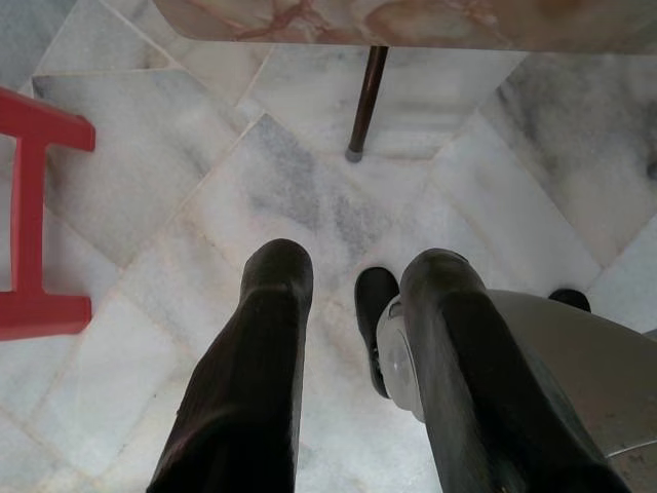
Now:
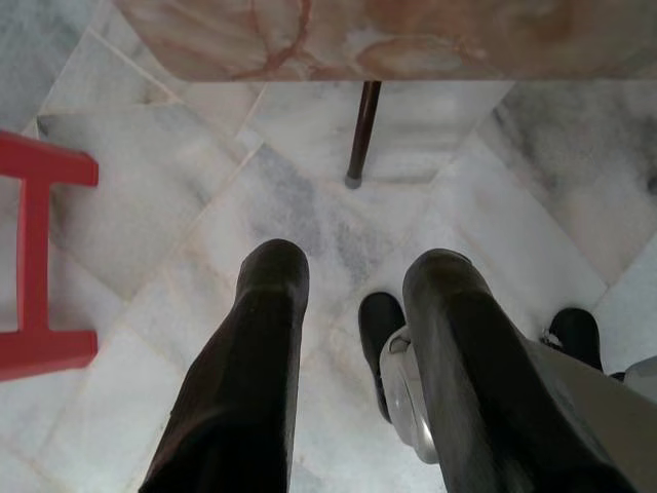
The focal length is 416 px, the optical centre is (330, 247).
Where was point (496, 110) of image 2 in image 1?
[500, 89]
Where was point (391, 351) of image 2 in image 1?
[391, 316]
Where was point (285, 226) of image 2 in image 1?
[284, 199]
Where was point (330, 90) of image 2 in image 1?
[333, 62]
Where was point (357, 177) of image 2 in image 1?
[359, 151]
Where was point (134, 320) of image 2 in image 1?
[129, 288]
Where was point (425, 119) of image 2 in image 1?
[429, 95]
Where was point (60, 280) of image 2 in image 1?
[54, 246]
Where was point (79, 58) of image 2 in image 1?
[76, 17]
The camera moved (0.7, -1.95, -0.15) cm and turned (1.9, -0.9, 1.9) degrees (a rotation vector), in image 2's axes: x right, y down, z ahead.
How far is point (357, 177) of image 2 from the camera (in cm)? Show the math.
In image 1: (359, 151)
Lens distortion: small
Corrected for the turn = (359, 151) rotated by (-1.9, 0.9, -1.9) degrees = (362, 164)
Disparity in y = 164 - 177 = -13 px
Pixels from centre = 164 - 247 = -83 px
Depth = (focal length * move down - pixels from centre * move ahead) / disparity = (416 * (-1.95) - (-83) * (-0.15)) / (-13) = (-811.2 - 12.45) / (-13) = -823.65 / (-13) = 63.4 cm
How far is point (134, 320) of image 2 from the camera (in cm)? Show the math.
In image 1: (129, 288)
Lens distortion: small
Corrected for the turn = (129, 288) rotated by (-1.9, 0.9, -1.9) degrees = (138, 308)
Disparity in y = 308 - 320 = -12 px
Pixels from centre = 308 - 247 = 61 px
Depth = (focal length * move down - pixels from centre * move ahead) / disparity = (416 * (-1.95) - 61 * (-0.15)) / (-12) = (-811.2 - (-9.15)) / (-12) = -802.05 / (-12) = 66.8 cm
